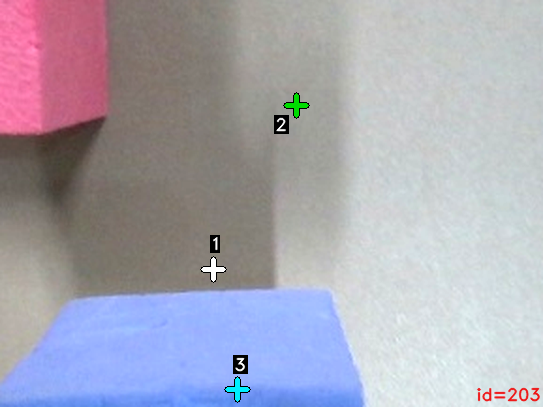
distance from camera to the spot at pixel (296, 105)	8.5in
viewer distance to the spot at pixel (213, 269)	8.8in
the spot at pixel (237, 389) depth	4.6in
